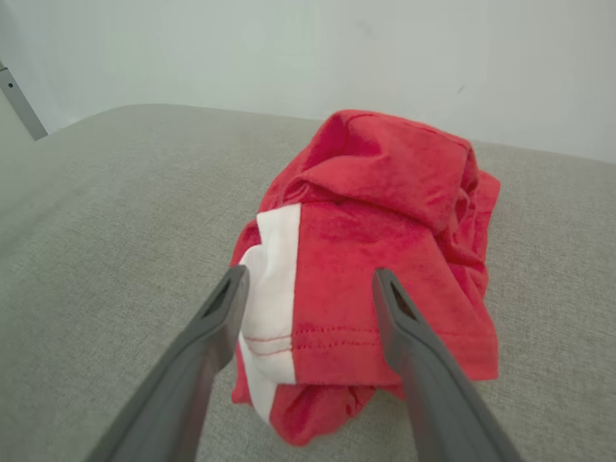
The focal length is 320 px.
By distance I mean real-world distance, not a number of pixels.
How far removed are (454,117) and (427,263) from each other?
50.7 cm

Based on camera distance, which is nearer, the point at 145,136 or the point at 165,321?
the point at 165,321

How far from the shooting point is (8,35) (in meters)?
1.000

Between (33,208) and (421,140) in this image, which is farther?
(33,208)

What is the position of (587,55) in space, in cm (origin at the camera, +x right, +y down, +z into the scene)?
(37.4, -23.6, 41.7)

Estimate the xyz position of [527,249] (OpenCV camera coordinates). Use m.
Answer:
(0.136, 0.011, 0.192)

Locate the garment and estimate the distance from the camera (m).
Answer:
(353, 256), 0.125 m

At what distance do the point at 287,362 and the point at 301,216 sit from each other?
57 mm

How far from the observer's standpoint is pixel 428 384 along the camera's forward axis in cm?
6.8

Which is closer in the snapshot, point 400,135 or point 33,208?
point 400,135

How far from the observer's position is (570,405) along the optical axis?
125mm

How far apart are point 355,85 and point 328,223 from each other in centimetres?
53.8

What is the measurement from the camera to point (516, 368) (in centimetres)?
14.0

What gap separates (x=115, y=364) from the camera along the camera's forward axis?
0.575ft

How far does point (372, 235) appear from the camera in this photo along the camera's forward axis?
131 millimetres

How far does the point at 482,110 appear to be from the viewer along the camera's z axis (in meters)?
0.518

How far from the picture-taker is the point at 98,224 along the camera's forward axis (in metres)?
0.272

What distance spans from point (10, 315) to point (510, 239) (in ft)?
1.112
